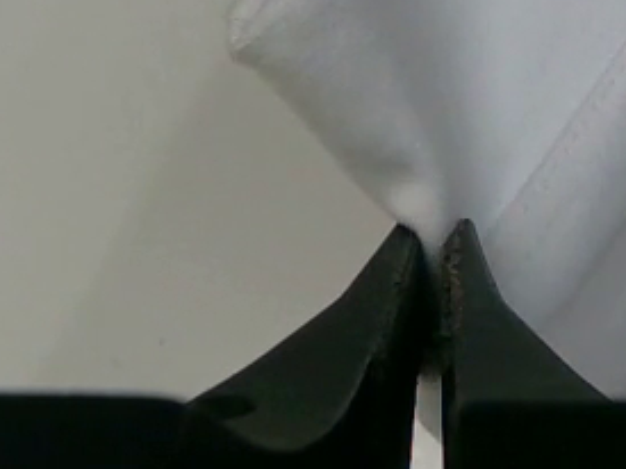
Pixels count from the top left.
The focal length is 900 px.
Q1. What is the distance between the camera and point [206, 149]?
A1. 0.473m, roughly.

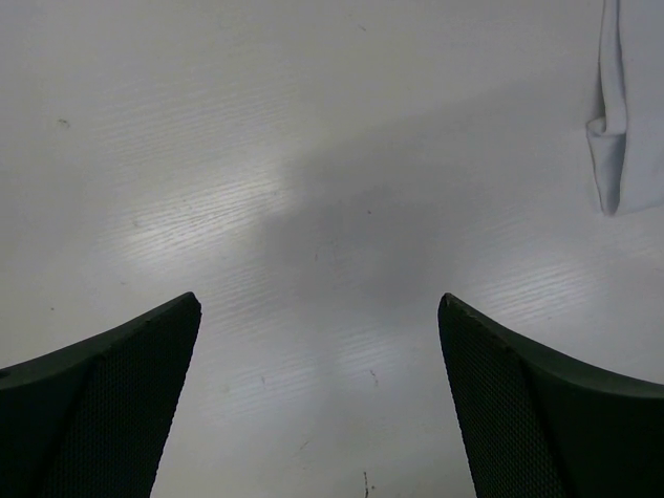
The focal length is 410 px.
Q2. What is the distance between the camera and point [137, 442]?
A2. 0.102m, roughly.

